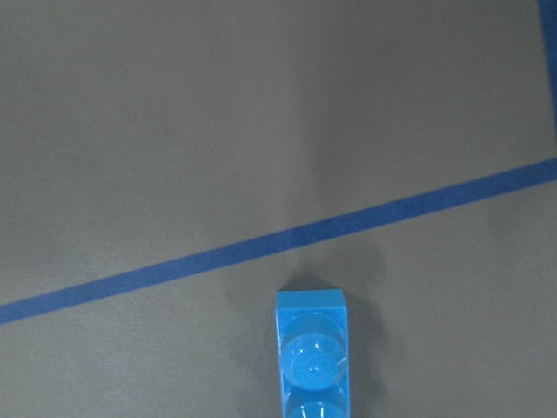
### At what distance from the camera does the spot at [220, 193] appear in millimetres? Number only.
185

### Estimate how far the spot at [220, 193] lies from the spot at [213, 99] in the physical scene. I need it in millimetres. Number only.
41

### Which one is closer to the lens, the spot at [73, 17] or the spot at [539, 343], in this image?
spot at [73, 17]

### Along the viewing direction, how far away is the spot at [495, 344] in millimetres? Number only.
200

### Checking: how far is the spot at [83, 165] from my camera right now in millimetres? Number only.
184

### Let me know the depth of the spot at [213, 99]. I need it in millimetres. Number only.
174

